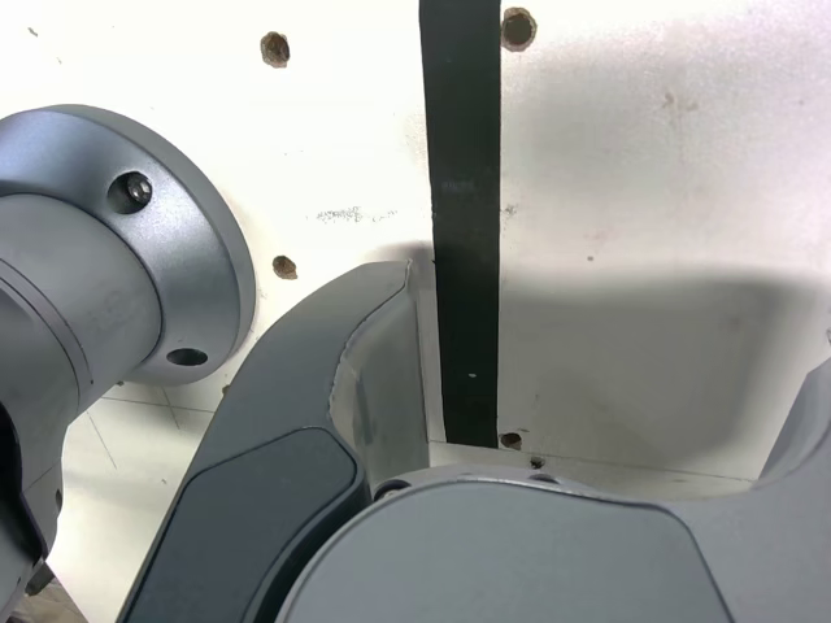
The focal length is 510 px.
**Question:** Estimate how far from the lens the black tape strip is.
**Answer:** 0.125 meters

